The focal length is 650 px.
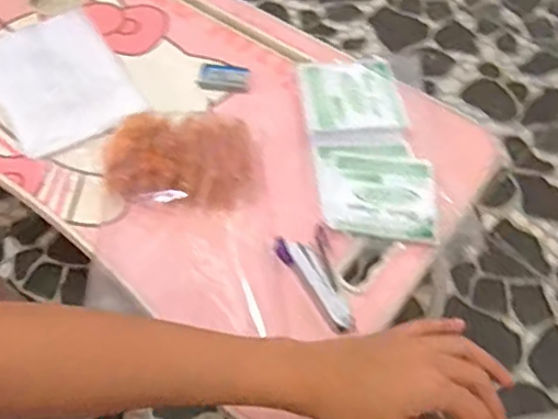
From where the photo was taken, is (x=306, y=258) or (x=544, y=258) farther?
(x=544, y=258)

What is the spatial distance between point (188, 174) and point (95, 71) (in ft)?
0.60

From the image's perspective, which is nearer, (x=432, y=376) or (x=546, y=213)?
(x=432, y=376)

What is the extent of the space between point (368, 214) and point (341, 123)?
100 mm

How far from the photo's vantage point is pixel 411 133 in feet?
2.19

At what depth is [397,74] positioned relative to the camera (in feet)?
2.35

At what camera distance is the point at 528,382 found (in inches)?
31.49

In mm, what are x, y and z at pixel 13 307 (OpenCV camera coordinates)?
(-135, 50, 319)

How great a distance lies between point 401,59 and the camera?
0.72m

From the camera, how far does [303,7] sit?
3.693 feet

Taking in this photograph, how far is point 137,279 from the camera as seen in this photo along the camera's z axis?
1.804 feet

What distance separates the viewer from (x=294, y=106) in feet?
2.18

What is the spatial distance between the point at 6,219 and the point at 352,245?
488 millimetres

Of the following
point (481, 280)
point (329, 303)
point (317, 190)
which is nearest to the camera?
point (329, 303)

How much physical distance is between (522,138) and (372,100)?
17.24 inches

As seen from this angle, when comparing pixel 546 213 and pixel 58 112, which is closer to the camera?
pixel 58 112

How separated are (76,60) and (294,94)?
0.23 m

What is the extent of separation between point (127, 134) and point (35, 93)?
136 millimetres

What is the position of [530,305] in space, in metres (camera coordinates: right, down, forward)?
(0.302, 0.115, 0.865)

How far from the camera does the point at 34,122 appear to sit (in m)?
0.61

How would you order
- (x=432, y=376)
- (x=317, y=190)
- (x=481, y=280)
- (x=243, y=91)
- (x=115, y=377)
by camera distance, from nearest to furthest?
1. (x=115, y=377)
2. (x=432, y=376)
3. (x=317, y=190)
4. (x=243, y=91)
5. (x=481, y=280)

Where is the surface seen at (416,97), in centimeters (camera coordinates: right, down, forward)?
(13.7, -11.7, 68.9)

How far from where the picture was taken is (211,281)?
1.761 ft
